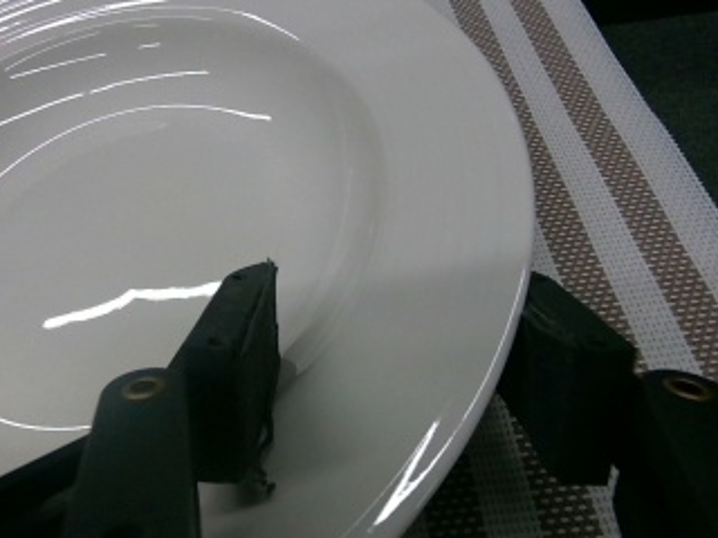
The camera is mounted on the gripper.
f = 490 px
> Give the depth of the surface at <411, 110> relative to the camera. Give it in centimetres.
10.7
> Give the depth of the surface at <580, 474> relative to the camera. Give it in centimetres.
7.3
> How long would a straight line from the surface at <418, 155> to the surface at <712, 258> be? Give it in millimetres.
86
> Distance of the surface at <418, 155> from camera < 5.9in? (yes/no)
Yes
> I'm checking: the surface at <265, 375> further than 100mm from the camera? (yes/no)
No
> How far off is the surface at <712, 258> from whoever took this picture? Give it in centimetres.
12.8
